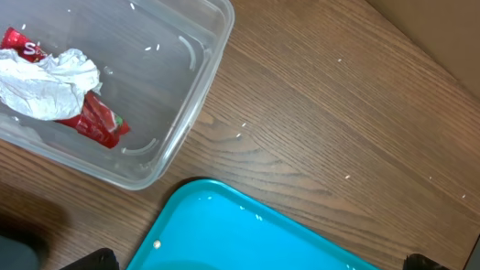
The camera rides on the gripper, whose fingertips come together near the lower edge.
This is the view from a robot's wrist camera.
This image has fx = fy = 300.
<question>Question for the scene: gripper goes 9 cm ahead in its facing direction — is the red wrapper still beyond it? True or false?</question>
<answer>true</answer>
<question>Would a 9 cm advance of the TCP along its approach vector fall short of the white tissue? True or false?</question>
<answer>true</answer>
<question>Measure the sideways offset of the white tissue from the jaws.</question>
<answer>About 19.6 cm left.</answer>
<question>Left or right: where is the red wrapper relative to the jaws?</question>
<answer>Hmm, left.</answer>
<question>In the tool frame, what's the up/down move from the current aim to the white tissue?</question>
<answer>That's 1.5 cm up, gripper frame.</answer>
